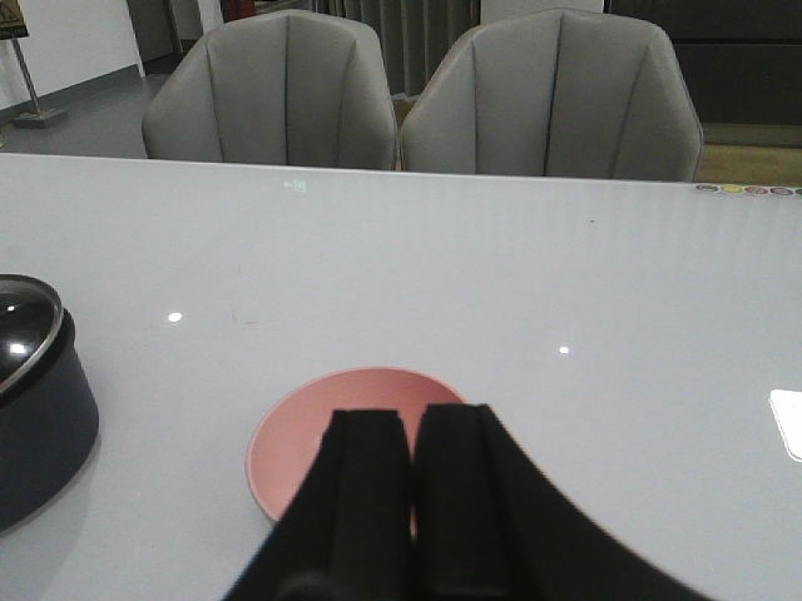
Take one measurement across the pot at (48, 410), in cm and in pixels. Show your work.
Actual span ~ 14.7 cm
Opposite edges: (49, 286), (49, 498)
Span in the image = 498 - 286 = 212 px
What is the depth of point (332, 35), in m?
1.133
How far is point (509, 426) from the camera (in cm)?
44.3
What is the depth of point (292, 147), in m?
1.218
